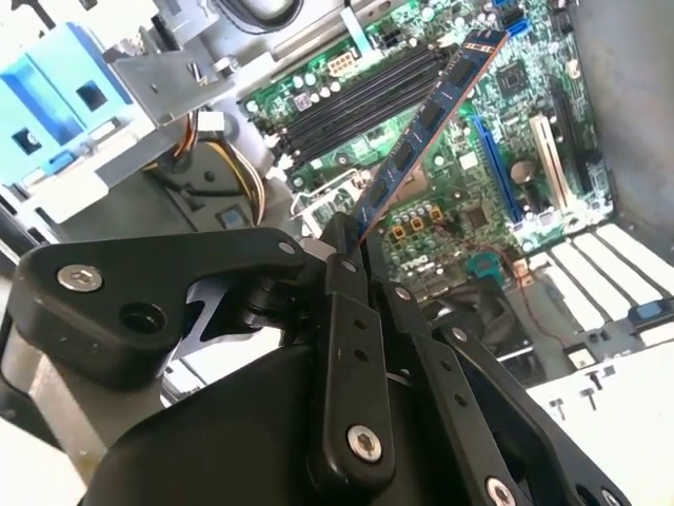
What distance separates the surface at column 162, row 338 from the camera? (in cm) 6.7 cm.
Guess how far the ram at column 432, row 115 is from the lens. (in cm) 14.2 cm.
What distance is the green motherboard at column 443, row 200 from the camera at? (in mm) 368 mm.
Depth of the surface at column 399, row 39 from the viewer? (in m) 0.305 m.
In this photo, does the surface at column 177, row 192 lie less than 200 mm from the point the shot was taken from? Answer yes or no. No.
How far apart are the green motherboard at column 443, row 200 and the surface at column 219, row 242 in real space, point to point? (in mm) 301 mm.
